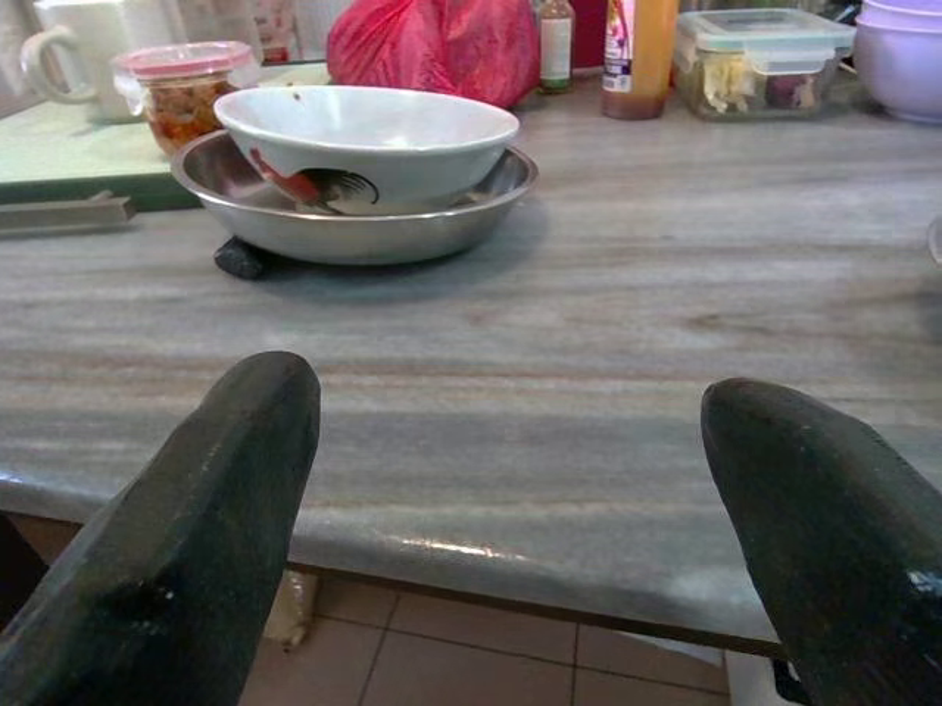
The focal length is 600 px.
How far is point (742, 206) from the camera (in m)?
0.331
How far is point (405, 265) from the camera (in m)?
0.290
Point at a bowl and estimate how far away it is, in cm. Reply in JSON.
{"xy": [334, 165], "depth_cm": 24.9}
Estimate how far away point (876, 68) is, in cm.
42.5
